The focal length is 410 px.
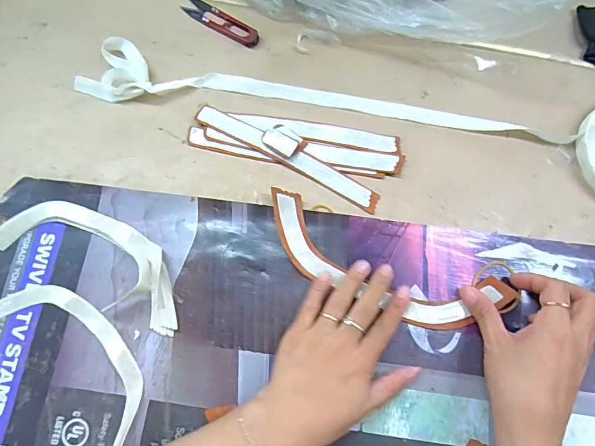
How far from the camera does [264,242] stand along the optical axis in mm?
386

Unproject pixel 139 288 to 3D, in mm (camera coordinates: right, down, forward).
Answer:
(-140, 58, 361)

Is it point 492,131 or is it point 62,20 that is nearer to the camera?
point 492,131

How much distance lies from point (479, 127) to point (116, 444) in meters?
0.44

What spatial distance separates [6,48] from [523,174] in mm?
570

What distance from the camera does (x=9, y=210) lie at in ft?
1.32

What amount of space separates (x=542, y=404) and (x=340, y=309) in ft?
0.52

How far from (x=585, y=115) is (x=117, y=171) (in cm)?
46.7

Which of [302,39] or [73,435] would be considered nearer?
[73,435]

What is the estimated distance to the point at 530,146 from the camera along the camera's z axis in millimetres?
400

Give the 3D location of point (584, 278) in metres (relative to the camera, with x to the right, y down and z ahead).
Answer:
(0.259, 0.050, 0.368)

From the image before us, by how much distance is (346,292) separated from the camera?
0.35 m

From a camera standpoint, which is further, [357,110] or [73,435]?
[357,110]

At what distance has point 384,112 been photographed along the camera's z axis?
0.41 metres

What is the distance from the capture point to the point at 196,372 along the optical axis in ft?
1.17

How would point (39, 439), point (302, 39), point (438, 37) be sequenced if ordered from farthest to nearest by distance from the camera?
1. point (302, 39)
2. point (438, 37)
3. point (39, 439)

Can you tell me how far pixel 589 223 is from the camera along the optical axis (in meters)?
0.38

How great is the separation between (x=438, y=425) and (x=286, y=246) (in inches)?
7.82

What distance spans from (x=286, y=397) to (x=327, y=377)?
3.4 cm

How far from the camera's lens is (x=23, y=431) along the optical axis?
34.8 cm

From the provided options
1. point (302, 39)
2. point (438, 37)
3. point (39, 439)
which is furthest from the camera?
point (302, 39)

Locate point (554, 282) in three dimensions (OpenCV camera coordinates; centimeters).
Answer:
(20.4, 4.8, 32.5)

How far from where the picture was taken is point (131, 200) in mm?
399
